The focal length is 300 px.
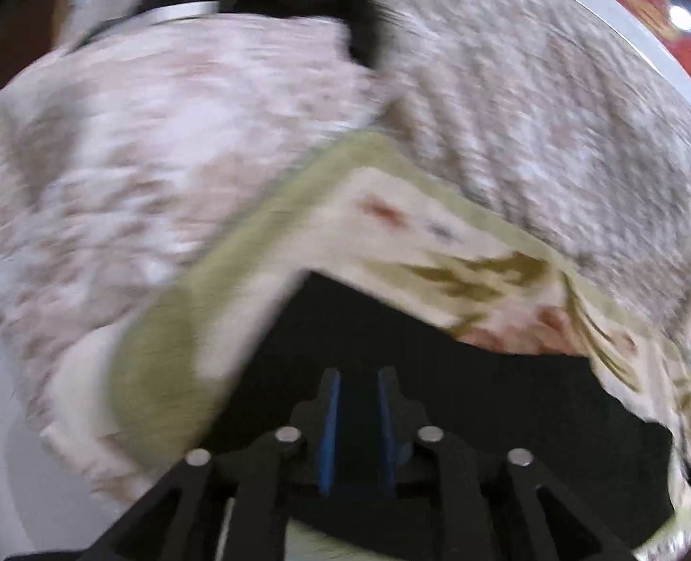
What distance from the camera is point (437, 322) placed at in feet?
0.711

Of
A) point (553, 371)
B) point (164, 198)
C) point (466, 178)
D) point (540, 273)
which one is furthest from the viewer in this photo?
point (466, 178)

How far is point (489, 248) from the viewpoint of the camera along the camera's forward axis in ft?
1.024

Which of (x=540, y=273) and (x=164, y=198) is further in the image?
(x=540, y=273)

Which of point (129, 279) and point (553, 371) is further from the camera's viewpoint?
point (553, 371)

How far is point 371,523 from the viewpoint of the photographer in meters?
0.114

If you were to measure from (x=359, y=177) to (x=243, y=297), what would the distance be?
0.613ft

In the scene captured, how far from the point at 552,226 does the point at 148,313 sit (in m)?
0.498

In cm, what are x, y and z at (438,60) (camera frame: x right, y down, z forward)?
(12.0, -29.8, 29.9)

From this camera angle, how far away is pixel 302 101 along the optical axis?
22.5 cm

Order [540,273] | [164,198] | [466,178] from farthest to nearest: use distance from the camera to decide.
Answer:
[466,178]
[540,273]
[164,198]

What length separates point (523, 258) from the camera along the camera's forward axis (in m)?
0.322

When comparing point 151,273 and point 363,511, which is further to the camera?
point 151,273

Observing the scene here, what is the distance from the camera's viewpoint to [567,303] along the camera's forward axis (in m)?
0.283

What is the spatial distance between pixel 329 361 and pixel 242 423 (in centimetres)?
6.0

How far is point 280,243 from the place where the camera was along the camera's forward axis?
0.201m

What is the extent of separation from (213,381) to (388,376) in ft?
0.293

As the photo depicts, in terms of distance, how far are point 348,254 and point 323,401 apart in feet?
0.460

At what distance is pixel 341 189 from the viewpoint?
0.869ft

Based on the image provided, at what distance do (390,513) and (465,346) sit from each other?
13.1cm

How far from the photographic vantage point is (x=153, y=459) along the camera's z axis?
9.8 centimetres

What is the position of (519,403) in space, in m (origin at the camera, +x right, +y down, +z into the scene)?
(0.131, 0.091, 0.180)

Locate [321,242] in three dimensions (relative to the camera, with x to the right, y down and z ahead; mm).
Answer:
(-18, -28, 216)
